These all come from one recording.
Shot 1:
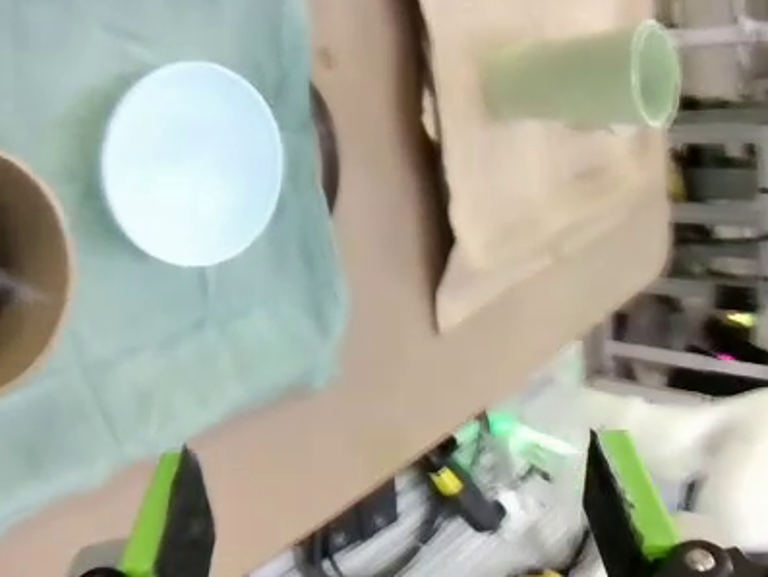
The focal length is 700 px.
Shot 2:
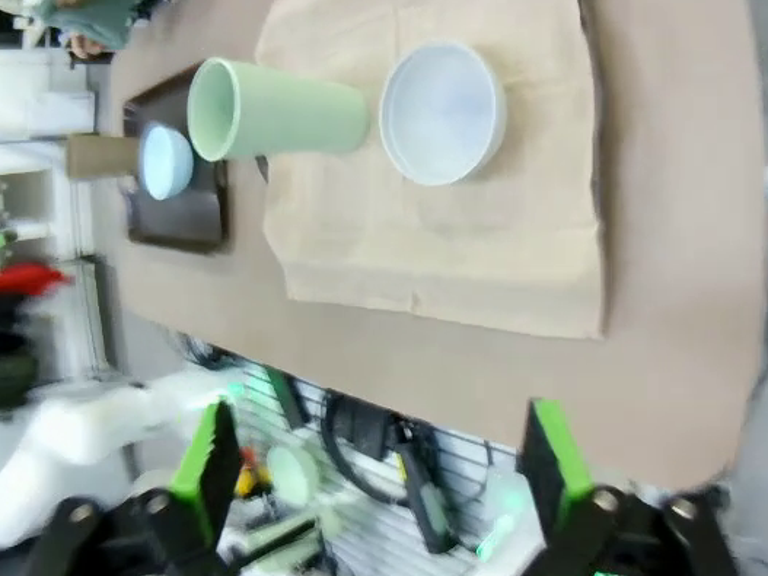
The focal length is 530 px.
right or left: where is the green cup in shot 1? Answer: right
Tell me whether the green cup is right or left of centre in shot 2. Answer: left
